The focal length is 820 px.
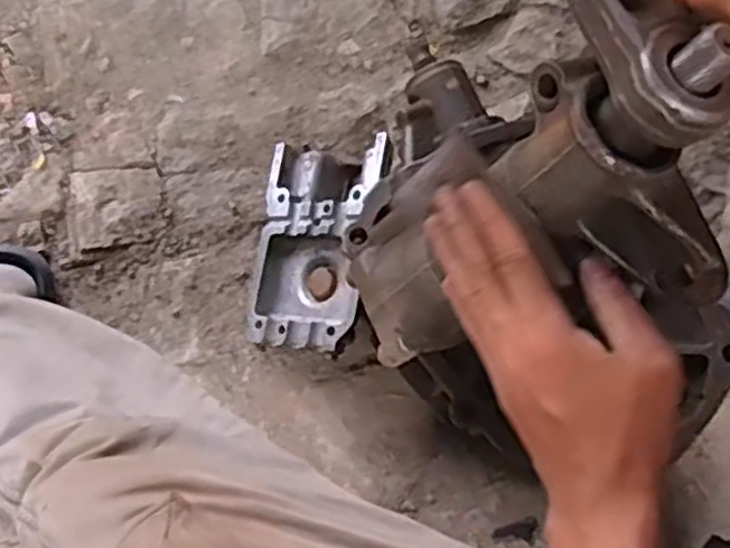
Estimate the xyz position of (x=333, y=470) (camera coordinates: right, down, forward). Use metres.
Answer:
(-0.032, 0.186, 0.788)

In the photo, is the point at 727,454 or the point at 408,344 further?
the point at 727,454

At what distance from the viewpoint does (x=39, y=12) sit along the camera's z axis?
3.101ft

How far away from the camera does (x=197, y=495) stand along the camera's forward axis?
45.6 cm

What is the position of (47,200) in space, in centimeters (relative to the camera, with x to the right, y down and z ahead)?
(-34.7, -8.1, 87.0)

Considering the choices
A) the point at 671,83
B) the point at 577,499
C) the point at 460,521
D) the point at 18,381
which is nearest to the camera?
the point at 671,83

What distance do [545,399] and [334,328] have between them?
391mm

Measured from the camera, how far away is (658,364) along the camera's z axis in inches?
14.36

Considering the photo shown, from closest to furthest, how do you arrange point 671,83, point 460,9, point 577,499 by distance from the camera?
1. point 671,83
2. point 577,499
3. point 460,9

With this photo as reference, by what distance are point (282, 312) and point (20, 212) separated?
31.5cm

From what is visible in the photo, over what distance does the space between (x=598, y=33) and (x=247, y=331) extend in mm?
554

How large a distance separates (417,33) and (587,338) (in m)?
0.654

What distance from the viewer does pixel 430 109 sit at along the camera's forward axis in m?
0.538

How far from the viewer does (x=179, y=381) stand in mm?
636

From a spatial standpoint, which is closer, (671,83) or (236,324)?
(671,83)

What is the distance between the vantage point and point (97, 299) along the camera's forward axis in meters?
0.849

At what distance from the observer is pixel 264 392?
32.20 inches

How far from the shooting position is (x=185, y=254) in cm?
85.7

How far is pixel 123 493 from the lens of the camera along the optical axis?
451 millimetres

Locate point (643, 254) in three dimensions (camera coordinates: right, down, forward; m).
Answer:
(0.130, -0.009, 0.392)

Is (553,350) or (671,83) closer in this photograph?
(671,83)

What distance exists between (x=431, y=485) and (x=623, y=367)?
45.8 centimetres

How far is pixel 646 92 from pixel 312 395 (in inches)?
21.87
